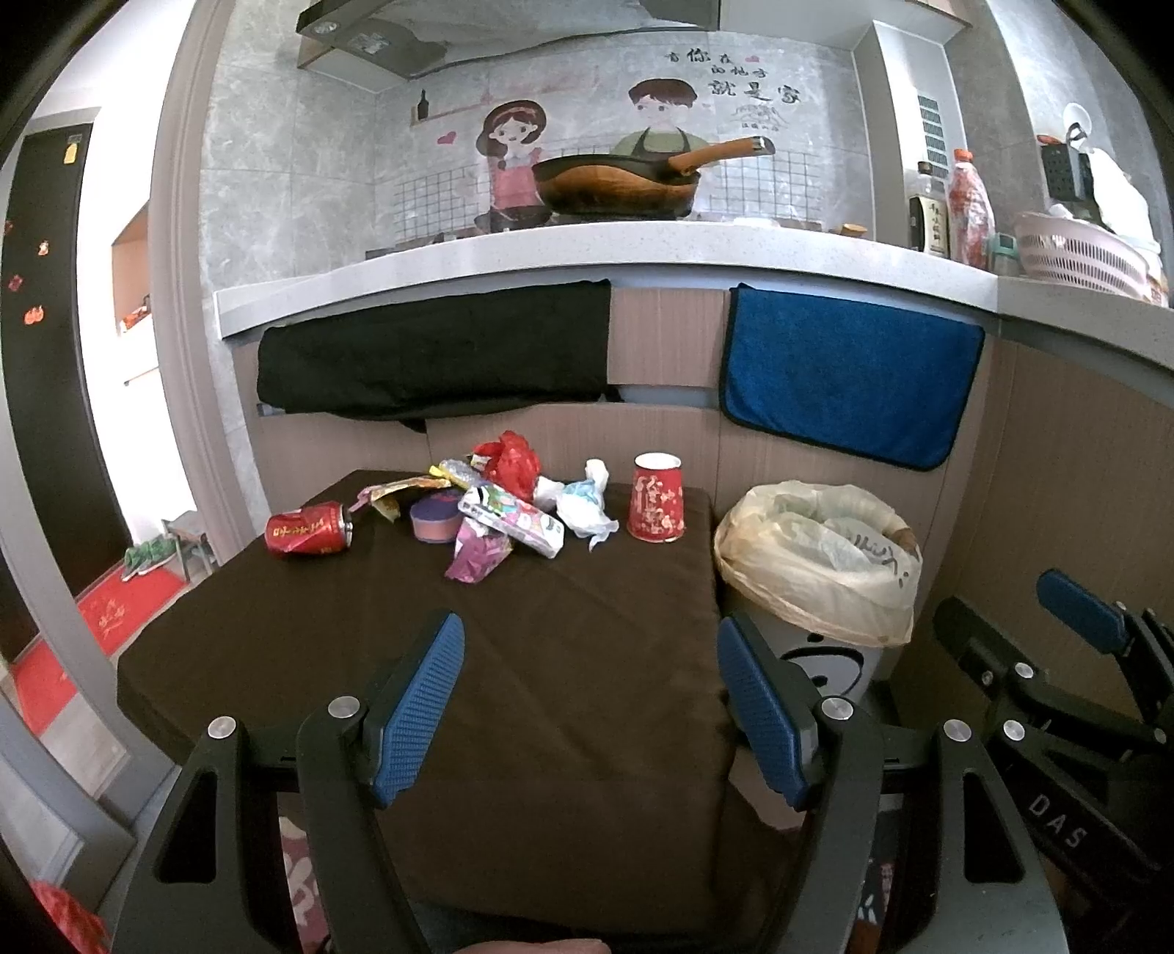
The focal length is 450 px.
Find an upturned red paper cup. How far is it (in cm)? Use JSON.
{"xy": [655, 498], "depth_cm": 47.6}
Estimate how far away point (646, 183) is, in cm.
59.8
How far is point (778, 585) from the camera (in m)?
0.400
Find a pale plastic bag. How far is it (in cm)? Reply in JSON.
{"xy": [822, 558], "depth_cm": 38.5}
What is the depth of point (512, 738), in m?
0.267
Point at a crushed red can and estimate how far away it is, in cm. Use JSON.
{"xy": [309, 529], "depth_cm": 44.5}
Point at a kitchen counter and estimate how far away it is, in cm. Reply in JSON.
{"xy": [661, 250], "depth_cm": 46.9}
